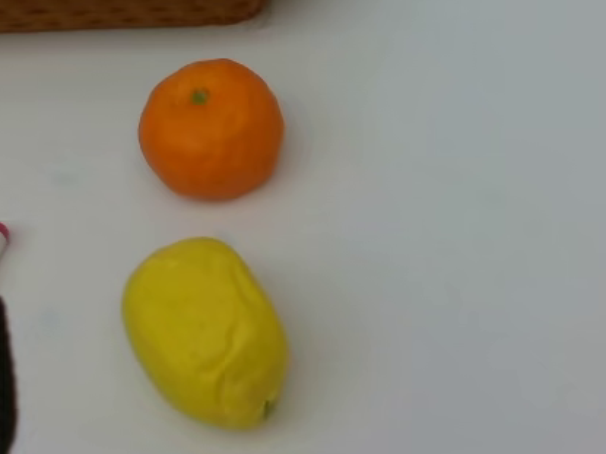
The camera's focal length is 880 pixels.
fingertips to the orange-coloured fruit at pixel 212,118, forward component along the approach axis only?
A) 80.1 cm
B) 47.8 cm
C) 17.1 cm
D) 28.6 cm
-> D)
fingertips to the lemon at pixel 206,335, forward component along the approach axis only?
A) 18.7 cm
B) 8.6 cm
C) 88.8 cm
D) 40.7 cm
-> A)
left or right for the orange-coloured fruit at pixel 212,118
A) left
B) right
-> A)
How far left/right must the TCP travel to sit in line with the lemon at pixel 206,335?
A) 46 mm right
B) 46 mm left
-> B)
